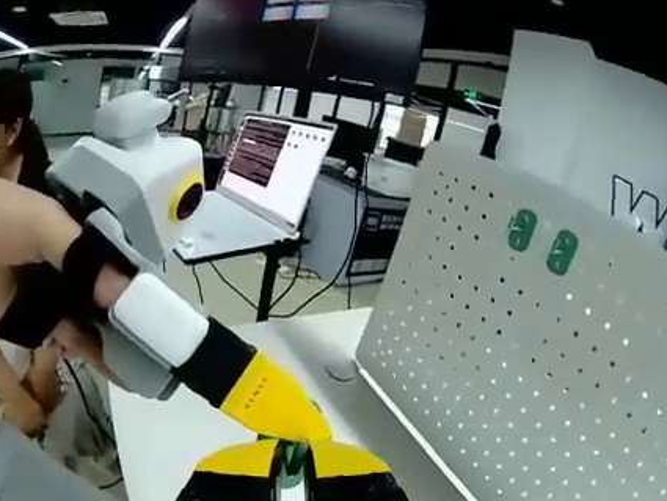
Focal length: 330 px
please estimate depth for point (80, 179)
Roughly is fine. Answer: 11 cm
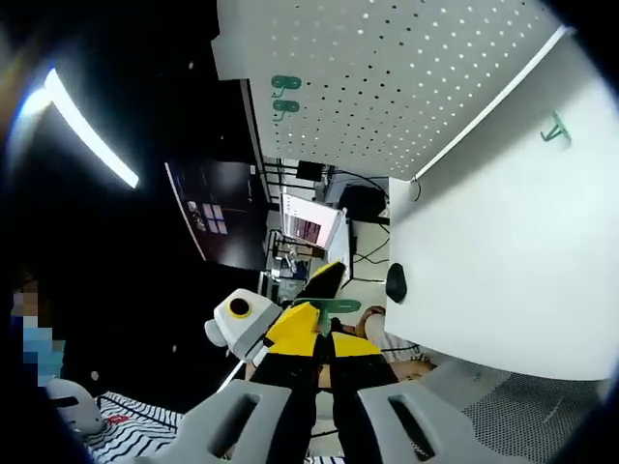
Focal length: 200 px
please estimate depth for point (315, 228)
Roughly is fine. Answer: 88 cm
